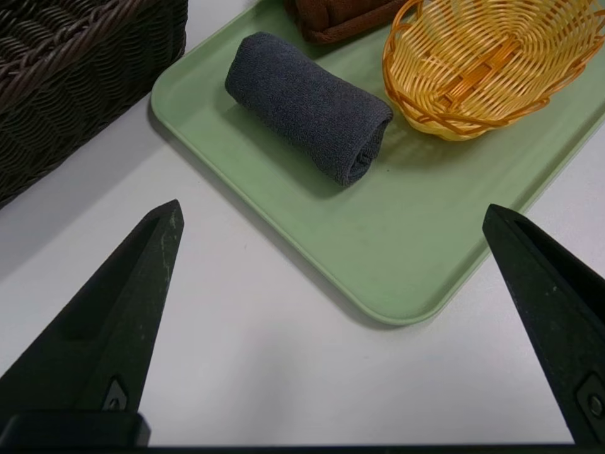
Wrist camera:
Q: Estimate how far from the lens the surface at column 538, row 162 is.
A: ~28.5 cm
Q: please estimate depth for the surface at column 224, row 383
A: ~24.4 cm
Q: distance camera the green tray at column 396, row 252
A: ~26.7 cm
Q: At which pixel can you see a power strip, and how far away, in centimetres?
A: power strip not found
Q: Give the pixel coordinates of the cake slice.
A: cake slice not visible
